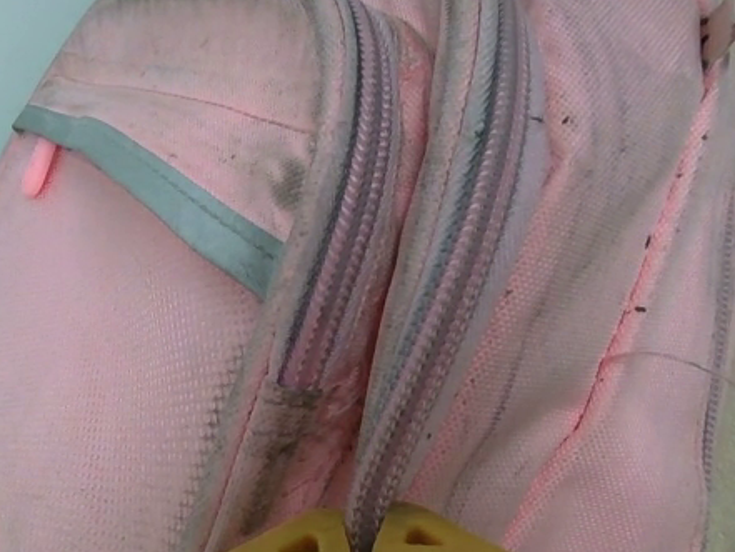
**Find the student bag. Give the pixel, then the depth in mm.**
<127, 339>, 133 mm

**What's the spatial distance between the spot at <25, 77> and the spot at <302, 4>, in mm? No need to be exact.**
500 mm or so.

